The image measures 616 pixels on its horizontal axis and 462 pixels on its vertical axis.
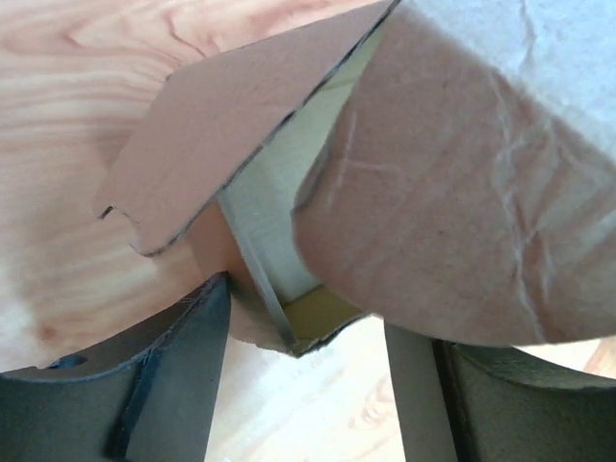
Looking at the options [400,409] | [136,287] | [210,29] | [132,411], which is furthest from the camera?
[210,29]

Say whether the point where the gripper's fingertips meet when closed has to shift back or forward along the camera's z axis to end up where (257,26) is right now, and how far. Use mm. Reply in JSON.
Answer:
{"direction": "forward", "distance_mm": 49}

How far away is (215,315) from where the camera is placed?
0.122 metres

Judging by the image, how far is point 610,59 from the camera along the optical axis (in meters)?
0.072

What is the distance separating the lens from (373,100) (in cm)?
8.4

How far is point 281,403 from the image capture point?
0.604ft

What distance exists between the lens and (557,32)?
0.075 m

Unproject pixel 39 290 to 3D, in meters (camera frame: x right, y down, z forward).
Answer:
(-0.093, 0.021, 0.144)

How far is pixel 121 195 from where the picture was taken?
125 mm

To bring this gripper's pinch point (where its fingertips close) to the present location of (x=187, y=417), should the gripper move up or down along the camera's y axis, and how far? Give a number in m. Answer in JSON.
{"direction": "down", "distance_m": 0.025}

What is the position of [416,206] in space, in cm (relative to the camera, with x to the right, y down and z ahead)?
(2.1, -0.5, 8.2)

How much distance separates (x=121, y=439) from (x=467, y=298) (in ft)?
0.211

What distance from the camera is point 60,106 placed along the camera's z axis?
0.502ft

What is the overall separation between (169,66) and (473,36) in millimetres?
137

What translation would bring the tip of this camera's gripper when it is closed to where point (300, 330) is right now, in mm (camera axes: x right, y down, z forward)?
(-2, 16, -2)

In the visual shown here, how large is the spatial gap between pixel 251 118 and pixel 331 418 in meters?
0.152

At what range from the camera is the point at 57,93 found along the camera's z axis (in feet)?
0.501

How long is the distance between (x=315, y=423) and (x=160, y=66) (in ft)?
0.562

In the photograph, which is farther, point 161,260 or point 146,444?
point 161,260

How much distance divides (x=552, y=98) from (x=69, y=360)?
3.78 inches

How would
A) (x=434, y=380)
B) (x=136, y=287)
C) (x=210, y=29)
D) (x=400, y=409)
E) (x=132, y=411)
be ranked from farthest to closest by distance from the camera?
(x=210, y=29) → (x=136, y=287) → (x=400, y=409) → (x=434, y=380) → (x=132, y=411)

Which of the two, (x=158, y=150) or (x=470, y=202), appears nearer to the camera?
(x=470, y=202)

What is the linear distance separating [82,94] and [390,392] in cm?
19.5

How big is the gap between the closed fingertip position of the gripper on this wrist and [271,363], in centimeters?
5.5

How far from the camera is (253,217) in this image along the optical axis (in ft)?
0.486

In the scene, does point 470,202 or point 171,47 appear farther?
point 171,47

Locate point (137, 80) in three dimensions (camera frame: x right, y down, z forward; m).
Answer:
(-0.069, -0.061, 0.168)
